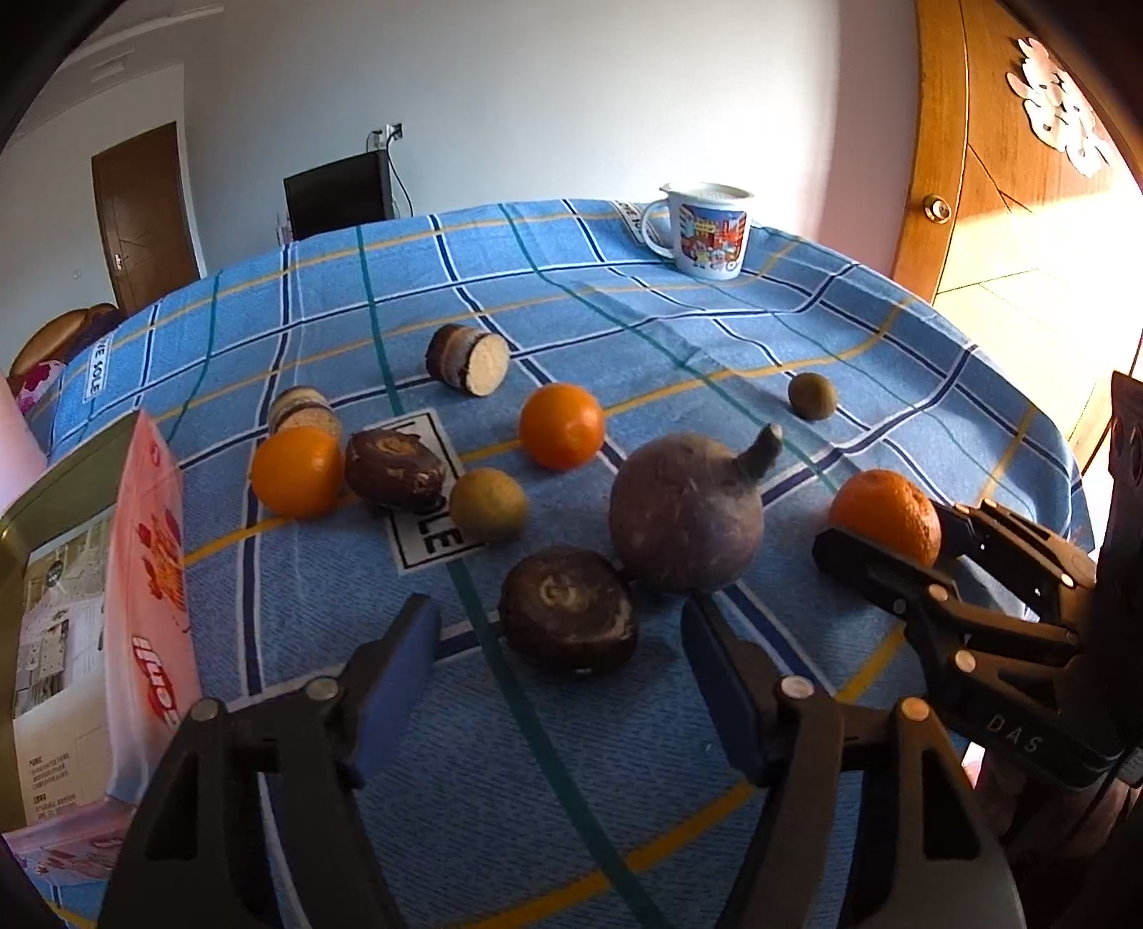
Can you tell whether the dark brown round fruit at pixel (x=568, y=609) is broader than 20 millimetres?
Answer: yep
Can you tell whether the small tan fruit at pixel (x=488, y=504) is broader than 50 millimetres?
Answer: nope
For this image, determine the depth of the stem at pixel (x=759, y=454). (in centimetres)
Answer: 10.4
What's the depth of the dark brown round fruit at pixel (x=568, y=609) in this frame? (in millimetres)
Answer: 107
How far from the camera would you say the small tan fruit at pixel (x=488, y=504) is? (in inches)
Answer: 5.4
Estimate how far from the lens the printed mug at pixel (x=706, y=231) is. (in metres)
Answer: 0.361
